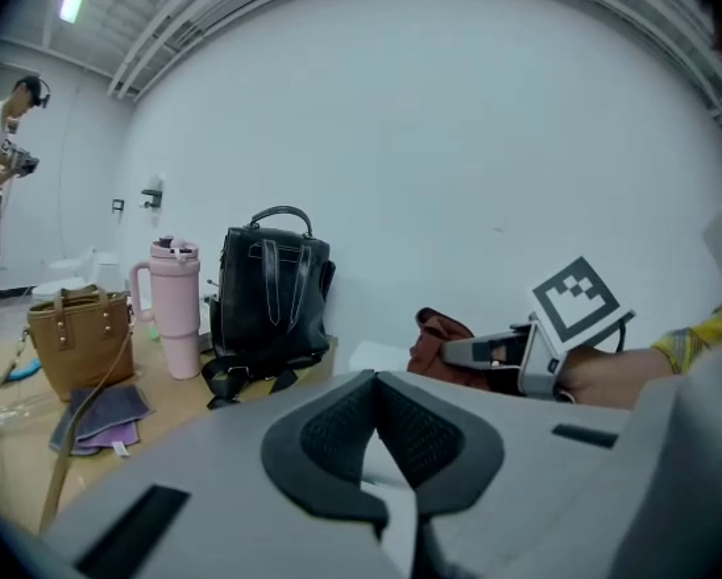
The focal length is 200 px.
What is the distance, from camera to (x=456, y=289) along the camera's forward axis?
0.488 meters

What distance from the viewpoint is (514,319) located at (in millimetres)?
448

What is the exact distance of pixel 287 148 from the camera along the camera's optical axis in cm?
58.6

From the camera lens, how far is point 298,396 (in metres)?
0.081

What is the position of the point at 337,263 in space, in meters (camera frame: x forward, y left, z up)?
(0.578, 0.068, 0.077)

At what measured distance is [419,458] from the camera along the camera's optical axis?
73mm

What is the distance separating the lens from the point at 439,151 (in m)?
0.451

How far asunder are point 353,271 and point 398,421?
496mm

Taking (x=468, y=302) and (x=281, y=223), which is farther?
(x=281, y=223)

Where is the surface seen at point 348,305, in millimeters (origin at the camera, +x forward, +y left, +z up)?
(584, 37, -47)

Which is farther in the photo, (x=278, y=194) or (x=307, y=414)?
(x=278, y=194)

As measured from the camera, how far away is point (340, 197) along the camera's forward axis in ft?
1.810

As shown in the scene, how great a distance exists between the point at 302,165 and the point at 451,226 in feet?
1.663

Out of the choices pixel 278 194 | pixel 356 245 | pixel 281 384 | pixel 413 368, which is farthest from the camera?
pixel 278 194

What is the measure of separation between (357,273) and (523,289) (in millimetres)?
462

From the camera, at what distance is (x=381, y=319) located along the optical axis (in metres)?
0.559

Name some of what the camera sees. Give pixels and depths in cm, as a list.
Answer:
- black bag (272, 292): 36.1 cm

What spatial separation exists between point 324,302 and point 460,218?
0.421m
